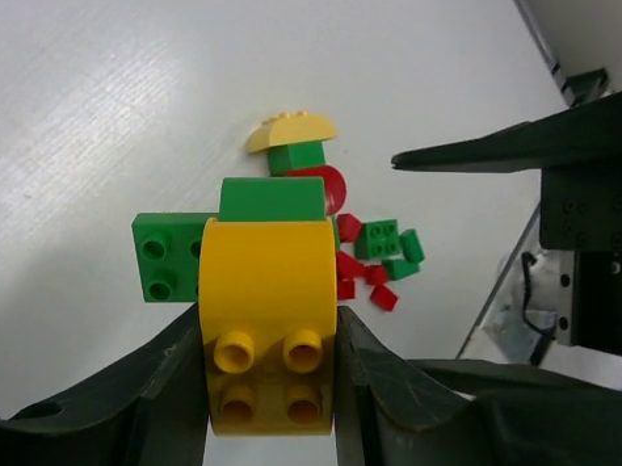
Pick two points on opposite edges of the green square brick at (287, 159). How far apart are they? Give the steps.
Actual size ≈ 4.2 cm
Opposite edges: (268, 163), (323, 152)
Apparent size = sqrt((323 - 268)^2 + (163 - 152)^2) = 56 px
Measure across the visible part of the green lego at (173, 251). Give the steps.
Actual size ≈ 2.9 cm
Opposite edges: (173, 213), (173, 301)
Apparent size = 301 - 213 = 88 px
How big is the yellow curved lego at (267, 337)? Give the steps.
Actual size ≈ 5.5 cm
Opposite edges: (267, 222), (267, 433)
Apparent size = 433 - 222 = 211 px
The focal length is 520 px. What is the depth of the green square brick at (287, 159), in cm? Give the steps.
Depth = focal length * actual size / apparent size = 520 * 4.2 / 56 = 39.0 cm
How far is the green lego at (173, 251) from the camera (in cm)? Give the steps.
Depth = focal length * actual size / apparent size = 520 * 2.9 / 88 = 17.1 cm
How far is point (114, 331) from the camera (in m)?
0.332
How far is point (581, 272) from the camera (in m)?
0.231
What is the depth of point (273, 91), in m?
0.397
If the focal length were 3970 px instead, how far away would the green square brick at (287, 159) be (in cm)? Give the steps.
Depth = focal length * actual size / apparent size = 3970 * 4.2 / 56 = 297.8 cm
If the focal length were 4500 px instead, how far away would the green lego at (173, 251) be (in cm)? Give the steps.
Depth = focal length * actual size / apparent size = 4500 * 2.9 / 88 = 148.3 cm
